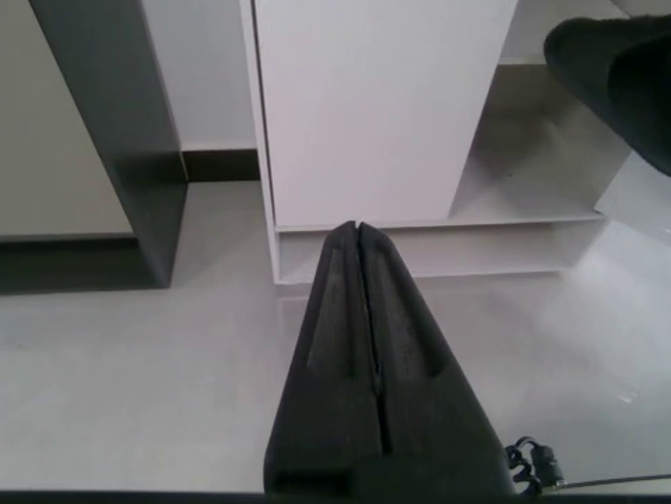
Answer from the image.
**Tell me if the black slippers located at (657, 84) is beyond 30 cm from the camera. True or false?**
true

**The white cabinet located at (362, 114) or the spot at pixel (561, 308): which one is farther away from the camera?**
the spot at pixel (561, 308)

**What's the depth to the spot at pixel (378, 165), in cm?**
around 55.1 cm

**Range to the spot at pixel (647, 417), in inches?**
around 24.1 in

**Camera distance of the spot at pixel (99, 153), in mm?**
around 505 mm

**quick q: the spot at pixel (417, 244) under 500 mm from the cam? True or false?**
false

